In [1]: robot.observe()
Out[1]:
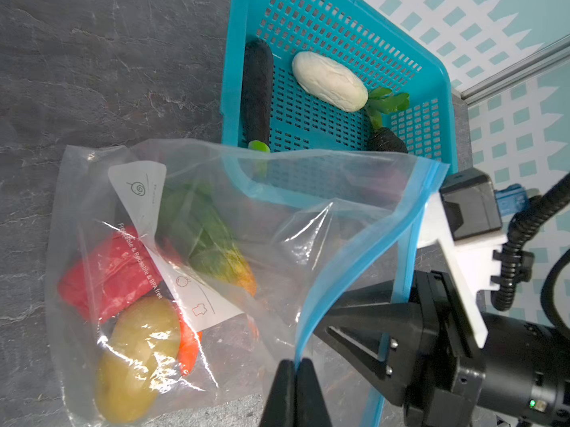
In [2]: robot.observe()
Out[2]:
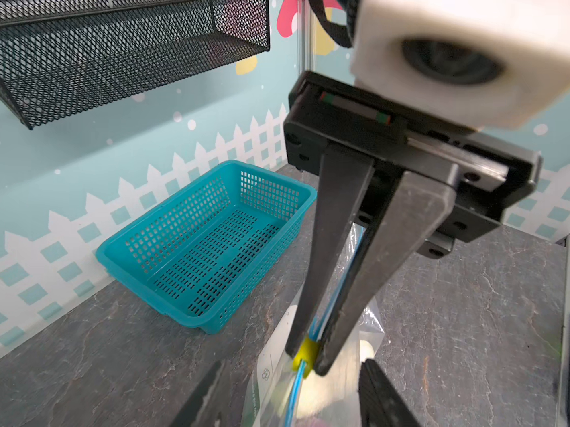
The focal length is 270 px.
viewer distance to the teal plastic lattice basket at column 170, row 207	55.2 cm
